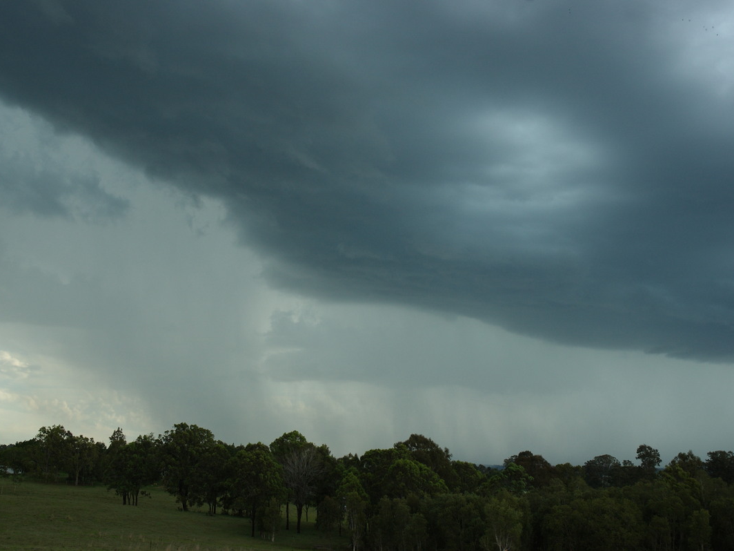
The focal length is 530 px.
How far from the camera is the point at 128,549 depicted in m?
55.1

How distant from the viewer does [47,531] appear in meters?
67.6

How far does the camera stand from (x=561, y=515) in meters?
67.5

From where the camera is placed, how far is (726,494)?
7425 cm

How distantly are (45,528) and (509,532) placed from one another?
59507 mm

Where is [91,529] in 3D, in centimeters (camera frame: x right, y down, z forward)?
(-3756, 3498, 7251)

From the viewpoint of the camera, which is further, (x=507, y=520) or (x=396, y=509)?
(x=396, y=509)

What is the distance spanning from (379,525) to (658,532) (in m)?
37.2

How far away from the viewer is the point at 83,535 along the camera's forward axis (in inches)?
2618

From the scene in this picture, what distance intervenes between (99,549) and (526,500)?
53.3 m

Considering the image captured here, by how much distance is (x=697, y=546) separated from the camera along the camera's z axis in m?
66.3

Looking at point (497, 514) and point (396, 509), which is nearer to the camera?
point (497, 514)

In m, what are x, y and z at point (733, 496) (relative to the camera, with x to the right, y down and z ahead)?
(51.25, 31.07, 73.00)

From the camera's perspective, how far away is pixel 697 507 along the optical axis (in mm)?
69594

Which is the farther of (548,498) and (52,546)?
(548,498)

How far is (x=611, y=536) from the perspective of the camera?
63444 mm

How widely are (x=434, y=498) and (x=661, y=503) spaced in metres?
30.4

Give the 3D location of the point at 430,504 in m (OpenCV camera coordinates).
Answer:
(9.19, 33.08, 75.50)

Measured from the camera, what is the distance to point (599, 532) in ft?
210

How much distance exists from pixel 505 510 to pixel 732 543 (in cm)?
3028

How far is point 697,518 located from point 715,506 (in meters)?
4.69
